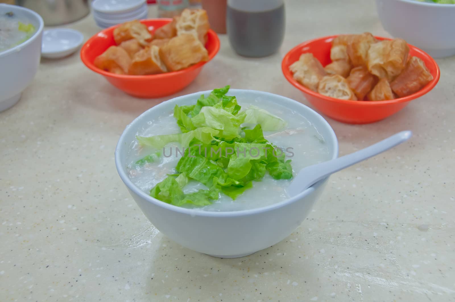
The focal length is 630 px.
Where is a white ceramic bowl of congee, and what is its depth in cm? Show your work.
Location: (224, 224)
Edge pixels: (128, 189), (319, 194)
Apparent size = √((319 - 128)² + (194 - 189)²) = 191 px
Real size ≈ 14.6 cm
Depth = focal length × real size / apparent size = 630 × 14.6 / 191 = 48.2 cm
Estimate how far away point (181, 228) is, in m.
0.480
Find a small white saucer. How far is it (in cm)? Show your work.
Location: (60, 42)
Edge pixels: (41, 47), (83, 36)
Apparent size = √((83 - 41)² + (47 - 36)²) = 43 px
Real size ≈ 6.5 cm
Depth = focal length × real size / apparent size = 630 × 6.5 / 43 = 95.2 cm
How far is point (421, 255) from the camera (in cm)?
54.9
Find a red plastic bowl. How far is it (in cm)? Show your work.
Location: (352, 106)
Edge pixels: (284, 74), (430, 90)
Apparent size = √((430 - 284)² + (90 - 74)²) = 147 px
Real size ≈ 16.4 cm
Depth = focal length × real size / apparent size = 630 × 16.4 / 147 = 70.3 cm
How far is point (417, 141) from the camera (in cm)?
69.8
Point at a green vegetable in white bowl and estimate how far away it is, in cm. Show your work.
Location: (219, 150)
Edge pixels: (150, 191), (285, 125)
Apparent size = √((285 - 150)² + (191 - 125)²) = 150 px
Real size ≈ 12.3 cm
Depth = focal length × real size / apparent size = 630 × 12.3 / 150 = 51.7 cm
